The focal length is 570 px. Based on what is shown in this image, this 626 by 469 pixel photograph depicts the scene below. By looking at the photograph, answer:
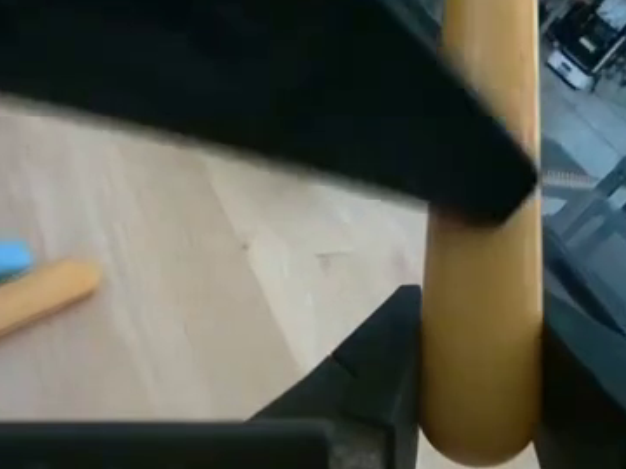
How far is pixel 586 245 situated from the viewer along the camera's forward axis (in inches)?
17.66

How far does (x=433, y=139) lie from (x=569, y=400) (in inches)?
1.55

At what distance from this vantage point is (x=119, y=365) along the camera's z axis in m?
0.236

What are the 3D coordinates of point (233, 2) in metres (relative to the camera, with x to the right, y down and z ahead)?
(-0.008, -0.025, 0.062)

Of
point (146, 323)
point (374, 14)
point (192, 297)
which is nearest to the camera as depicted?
point (374, 14)

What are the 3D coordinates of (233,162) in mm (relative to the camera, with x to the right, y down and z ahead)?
(-47, -45, 363)

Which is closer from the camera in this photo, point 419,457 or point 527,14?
point 527,14

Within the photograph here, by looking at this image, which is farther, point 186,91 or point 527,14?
point 527,14

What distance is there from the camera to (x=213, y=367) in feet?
0.837

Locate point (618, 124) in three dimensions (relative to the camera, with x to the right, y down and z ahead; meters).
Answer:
(2.825, -1.025, 4.809)

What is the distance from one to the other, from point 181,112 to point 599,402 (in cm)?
6.1

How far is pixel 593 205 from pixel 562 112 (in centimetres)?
462.8

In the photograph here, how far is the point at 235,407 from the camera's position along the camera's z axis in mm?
247

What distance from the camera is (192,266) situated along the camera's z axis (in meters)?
0.289

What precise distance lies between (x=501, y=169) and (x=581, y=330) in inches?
1.07

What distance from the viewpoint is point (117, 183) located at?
30.4 centimetres

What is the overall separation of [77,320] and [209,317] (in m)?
0.055

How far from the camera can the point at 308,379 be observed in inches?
2.75

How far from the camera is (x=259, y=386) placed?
25.9cm

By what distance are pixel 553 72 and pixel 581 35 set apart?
41.9cm

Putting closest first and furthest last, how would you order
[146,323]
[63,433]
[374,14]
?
[63,433], [374,14], [146,323]

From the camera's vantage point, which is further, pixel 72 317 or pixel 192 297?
pixel 192 297

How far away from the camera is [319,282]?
32.6 centimetres
